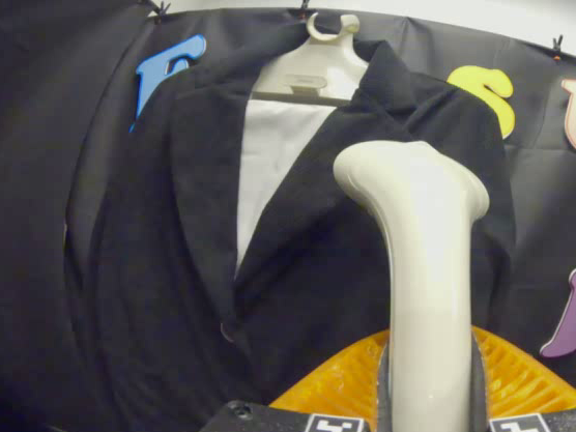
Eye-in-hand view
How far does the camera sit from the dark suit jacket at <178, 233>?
28 centimeters
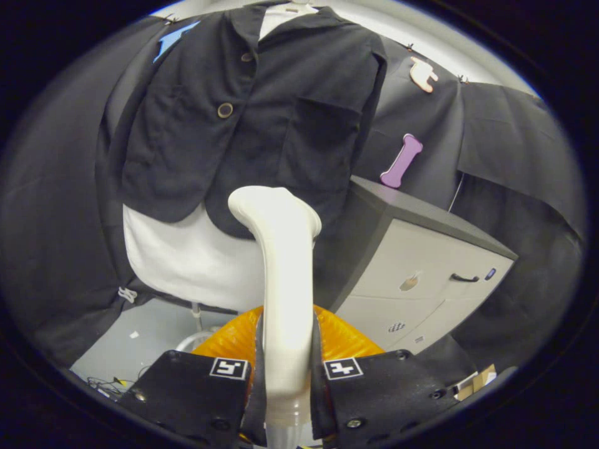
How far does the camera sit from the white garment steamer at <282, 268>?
12 centimeters
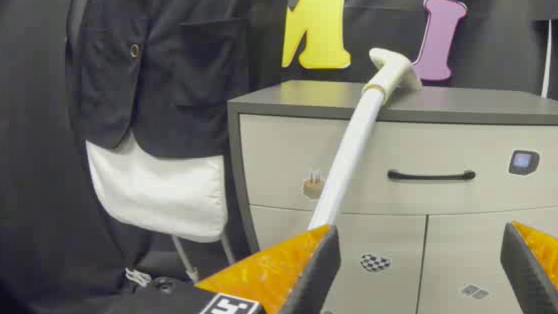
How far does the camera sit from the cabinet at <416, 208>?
40 centimeters
